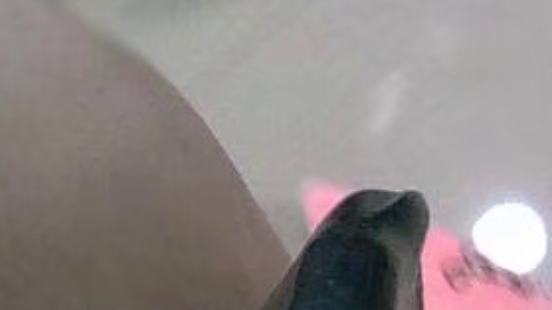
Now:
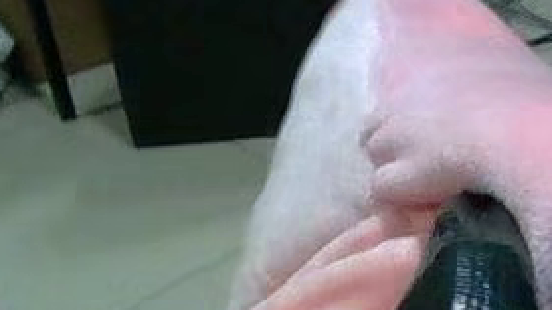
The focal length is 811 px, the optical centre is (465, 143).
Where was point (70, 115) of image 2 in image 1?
out of view
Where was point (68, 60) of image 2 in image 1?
out of view
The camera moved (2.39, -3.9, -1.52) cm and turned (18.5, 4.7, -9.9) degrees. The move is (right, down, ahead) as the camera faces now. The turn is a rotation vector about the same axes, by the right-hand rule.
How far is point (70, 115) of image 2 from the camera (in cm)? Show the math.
In image 1: out of view, so can't triangulate
Estimated depth ≈ 123.1 cm
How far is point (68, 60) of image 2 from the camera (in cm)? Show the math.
In image 1: out of view, so can't triangulate
Estimated depth ≈ 135.1 cm
